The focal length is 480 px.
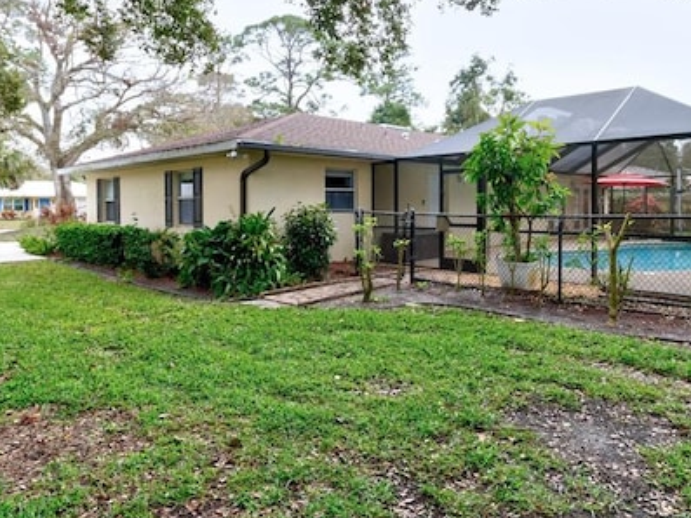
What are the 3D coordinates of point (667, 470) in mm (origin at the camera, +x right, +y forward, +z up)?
(1708, 2551, -1108)

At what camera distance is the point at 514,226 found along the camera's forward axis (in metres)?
6.76

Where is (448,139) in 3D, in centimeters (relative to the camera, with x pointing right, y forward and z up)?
(220, 995, 254)

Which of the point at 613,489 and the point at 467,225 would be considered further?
the point at 467,225

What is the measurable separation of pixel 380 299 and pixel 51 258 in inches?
401

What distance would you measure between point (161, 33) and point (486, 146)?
4.85 metres

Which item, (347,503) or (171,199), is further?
(171,199)

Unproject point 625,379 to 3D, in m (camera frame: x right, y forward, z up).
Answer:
(2.20, 3.73, -0.93)

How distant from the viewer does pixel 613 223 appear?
21.5ft

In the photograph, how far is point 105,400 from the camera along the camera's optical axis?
370cm

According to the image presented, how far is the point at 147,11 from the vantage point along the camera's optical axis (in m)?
6.63

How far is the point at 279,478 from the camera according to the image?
262 centimetres

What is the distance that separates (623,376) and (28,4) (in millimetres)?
25218

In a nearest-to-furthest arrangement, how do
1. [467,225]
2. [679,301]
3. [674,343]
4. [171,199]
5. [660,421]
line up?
[660,421] → [674,343] → [679,301] → [467,225] → [171,199]

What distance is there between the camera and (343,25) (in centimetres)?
622

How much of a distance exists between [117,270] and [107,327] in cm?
506

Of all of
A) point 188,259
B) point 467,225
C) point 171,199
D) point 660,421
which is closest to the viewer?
point 660,421

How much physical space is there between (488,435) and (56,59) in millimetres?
25169

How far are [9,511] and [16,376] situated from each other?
2.13 m

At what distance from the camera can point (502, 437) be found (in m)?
2.95

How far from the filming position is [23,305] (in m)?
7.06

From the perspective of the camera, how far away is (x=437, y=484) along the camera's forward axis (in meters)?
2.53

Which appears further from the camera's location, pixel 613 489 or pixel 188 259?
pixel 188 259
